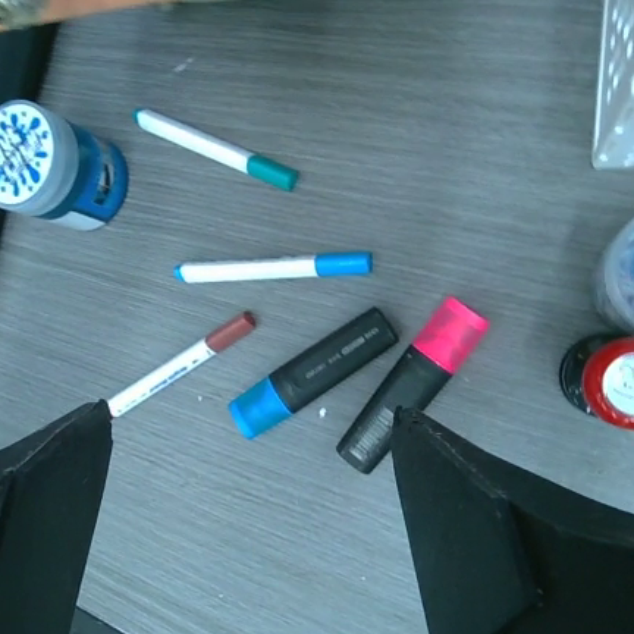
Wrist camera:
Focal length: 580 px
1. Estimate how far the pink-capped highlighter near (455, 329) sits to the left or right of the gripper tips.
10.3 centimeters to the right.
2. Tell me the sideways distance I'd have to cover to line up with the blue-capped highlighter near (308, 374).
3.1 centimeters to the right.
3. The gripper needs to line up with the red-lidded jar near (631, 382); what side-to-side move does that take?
14.2 centimeters to the right.
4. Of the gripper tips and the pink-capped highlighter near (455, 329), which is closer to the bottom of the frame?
The gripper tips.
